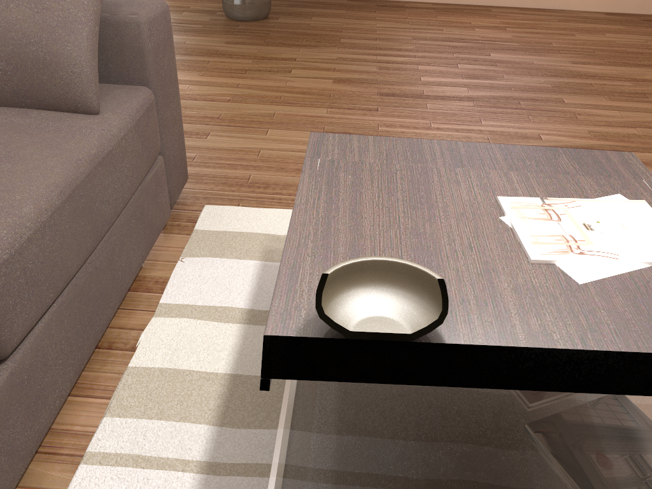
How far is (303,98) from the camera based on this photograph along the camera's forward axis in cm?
333

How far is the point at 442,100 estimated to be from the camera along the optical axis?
339cm

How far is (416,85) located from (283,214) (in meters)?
1.82

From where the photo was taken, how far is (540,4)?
18.9ft

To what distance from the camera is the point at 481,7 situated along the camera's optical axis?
224 inches

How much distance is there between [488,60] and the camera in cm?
413

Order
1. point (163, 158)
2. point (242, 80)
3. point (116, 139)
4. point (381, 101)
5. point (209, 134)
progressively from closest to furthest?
point (116, 139)
point (163, 158)
point (209, 134)
point (381, 101)
point (242, 80)

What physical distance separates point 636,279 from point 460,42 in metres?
3.93

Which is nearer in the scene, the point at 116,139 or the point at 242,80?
the point at 116,139

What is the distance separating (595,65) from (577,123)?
1267mm

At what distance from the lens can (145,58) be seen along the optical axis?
1.80 metres

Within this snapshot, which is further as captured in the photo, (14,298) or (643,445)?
(14,298)

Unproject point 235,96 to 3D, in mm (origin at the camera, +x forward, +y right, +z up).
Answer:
(3318, -529, 870)

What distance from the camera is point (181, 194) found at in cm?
234

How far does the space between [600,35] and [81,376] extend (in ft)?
16.5

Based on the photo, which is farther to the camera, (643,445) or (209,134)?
(209,134)

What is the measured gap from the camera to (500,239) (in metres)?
1.12

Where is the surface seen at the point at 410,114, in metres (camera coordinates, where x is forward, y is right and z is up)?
(3.19, 0.48, 0.73)

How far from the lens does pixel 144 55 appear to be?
5.88 feet

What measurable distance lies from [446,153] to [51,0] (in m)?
1.12

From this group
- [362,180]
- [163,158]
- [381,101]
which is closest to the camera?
[362,180]

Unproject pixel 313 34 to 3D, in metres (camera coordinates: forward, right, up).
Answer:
(4.56, -0.10, 1.69)

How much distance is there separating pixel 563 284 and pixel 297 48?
3.62 m
